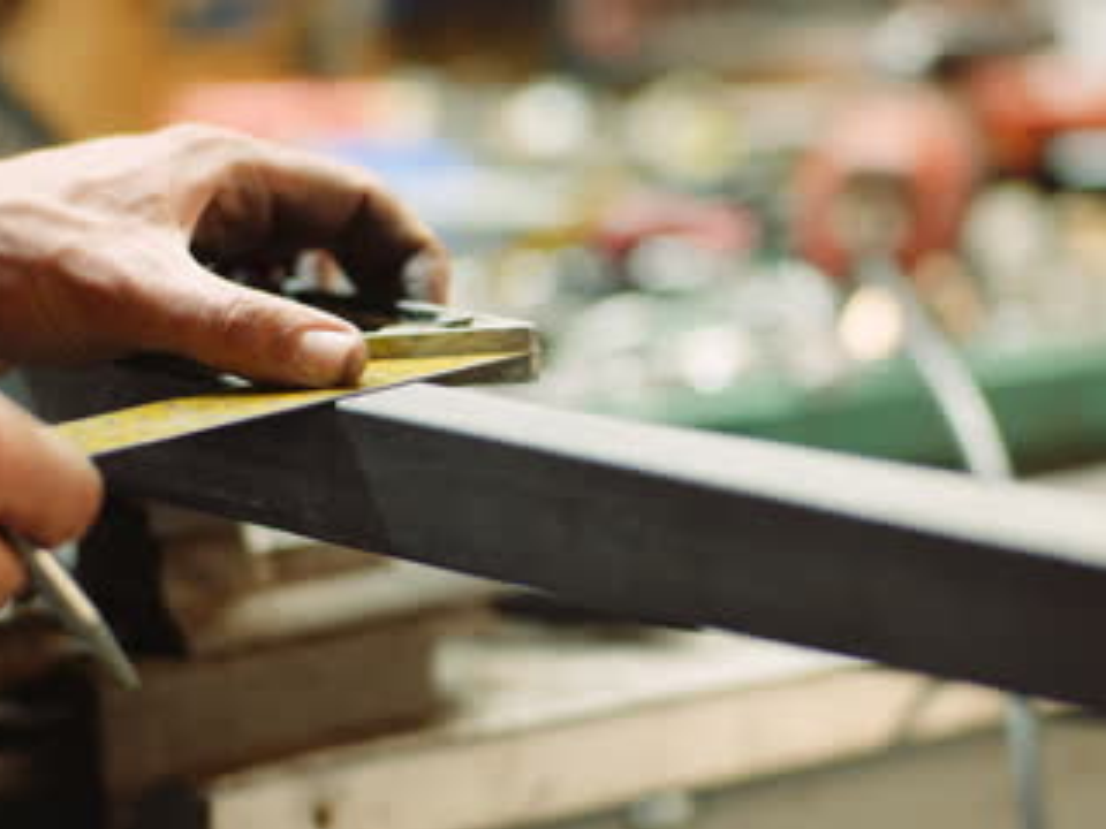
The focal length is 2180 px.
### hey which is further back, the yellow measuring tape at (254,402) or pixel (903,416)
That's pixel (903,416).

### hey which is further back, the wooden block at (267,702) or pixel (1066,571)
That's the wooden block at (267,702).

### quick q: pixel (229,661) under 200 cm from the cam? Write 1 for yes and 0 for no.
1

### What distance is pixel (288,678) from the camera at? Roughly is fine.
Estimated at 90 cm.

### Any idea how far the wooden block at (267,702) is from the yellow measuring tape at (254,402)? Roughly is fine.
Estimated: 22 cm.

